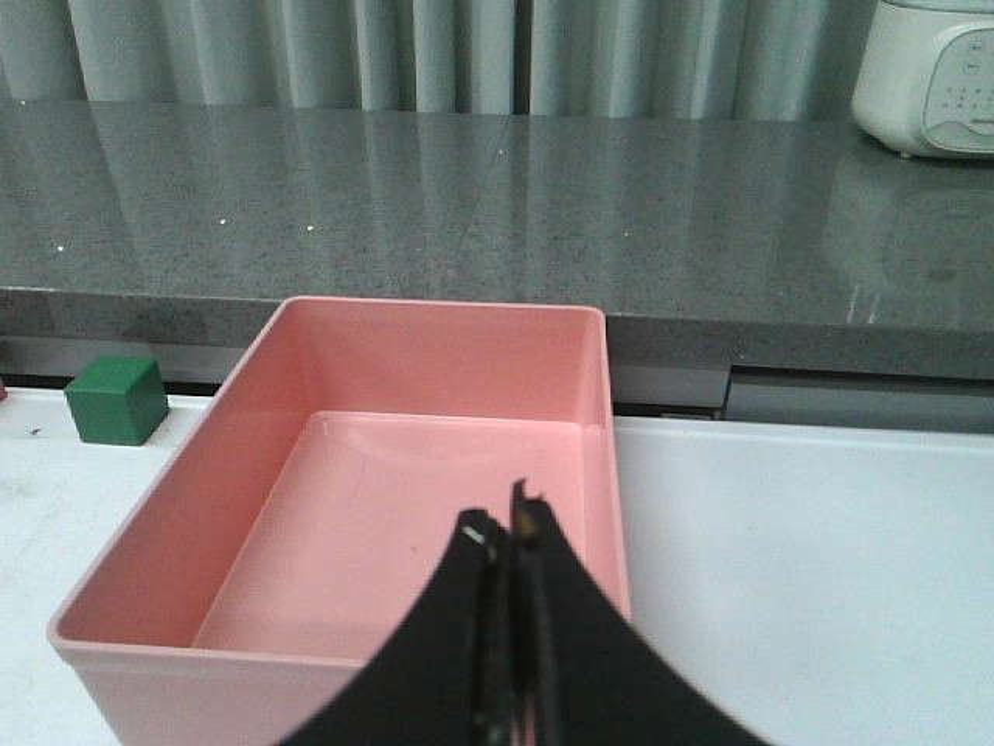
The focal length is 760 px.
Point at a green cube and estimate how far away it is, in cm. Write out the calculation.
Position in the image: (117, 398)
Endpoints: (116, 356), (116, 445)
Span in pixels = 445 - 356 = 89 px
True span ≈ 6.9 cm
Depth = focal length × true span / span in pixels = 760 × 6.9 / 89 = 58.9 cm
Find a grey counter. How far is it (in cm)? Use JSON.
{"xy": [468, 187], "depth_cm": 84.2}
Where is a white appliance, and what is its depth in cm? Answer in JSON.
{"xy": [931, 70], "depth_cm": 84.4}
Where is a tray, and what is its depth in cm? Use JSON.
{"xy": [406, 515], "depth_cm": 51.5}
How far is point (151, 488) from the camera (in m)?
0.390
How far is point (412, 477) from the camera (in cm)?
54.8
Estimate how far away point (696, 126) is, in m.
1.072
